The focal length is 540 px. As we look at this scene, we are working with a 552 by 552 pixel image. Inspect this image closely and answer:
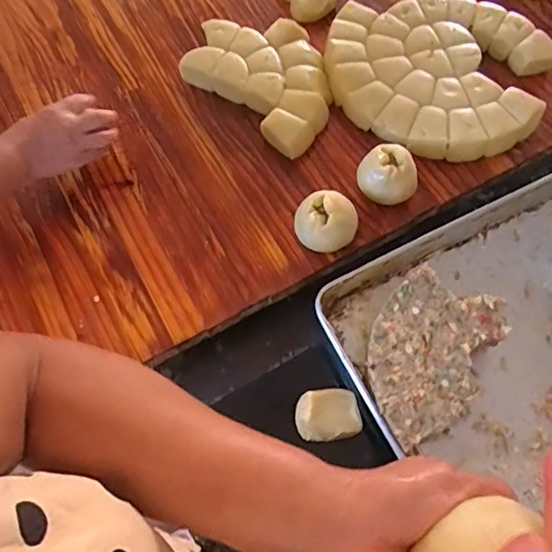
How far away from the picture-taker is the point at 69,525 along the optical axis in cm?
24.6

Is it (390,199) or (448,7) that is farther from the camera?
(448,7)

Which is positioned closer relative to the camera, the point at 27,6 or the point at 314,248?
the point at 314,248

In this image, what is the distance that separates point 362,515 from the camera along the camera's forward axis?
0.279 meters

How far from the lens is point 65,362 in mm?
316

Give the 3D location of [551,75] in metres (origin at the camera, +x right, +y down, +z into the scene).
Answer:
(0.407, -0.295, 0.780)

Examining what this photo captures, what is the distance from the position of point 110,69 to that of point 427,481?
77.4cm

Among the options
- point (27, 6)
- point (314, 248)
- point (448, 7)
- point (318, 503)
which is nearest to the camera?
point (318, 503)

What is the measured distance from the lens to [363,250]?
68.9 centimetres

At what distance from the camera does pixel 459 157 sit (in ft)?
2.367

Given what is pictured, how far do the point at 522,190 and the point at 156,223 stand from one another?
1.583 ft

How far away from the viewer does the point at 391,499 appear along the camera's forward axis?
11.01 inches

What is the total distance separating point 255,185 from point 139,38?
1.137ft

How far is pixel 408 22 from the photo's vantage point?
0.811 meters

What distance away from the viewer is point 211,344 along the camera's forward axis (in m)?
0.691

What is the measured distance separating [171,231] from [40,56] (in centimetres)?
40.5

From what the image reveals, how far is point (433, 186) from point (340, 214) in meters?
0.158

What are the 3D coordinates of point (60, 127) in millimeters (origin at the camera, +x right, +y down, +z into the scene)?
(-261, -179, 654)

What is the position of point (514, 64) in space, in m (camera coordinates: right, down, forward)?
(0.351, -0.312, 0.777)

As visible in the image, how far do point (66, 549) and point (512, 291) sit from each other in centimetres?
61.1

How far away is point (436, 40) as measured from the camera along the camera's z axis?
30.73 inches

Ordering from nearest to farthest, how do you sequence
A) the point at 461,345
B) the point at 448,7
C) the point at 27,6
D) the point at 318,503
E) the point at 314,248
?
the point at 318,503
the point at 461,345
the point at 314,248
the point at 448,7
the point at 27,6

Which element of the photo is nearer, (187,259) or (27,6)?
(187,259)
